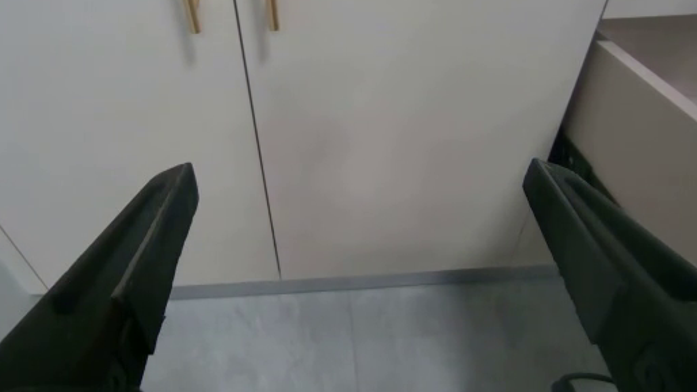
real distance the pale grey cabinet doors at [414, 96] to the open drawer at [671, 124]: 10.5 inches.
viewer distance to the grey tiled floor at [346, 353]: 31.4 inches.
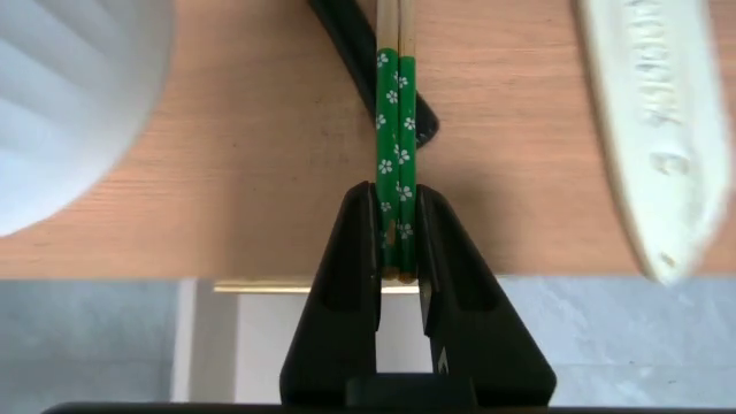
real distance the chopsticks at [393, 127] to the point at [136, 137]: 4.6 inches.
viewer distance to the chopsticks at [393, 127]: 4.9 inches.
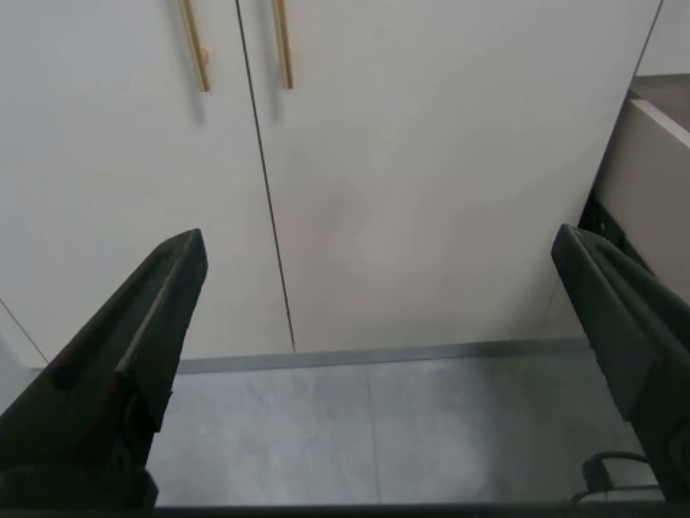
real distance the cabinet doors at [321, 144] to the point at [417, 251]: 8.2 inches.
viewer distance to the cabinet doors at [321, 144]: 20.9 inches.
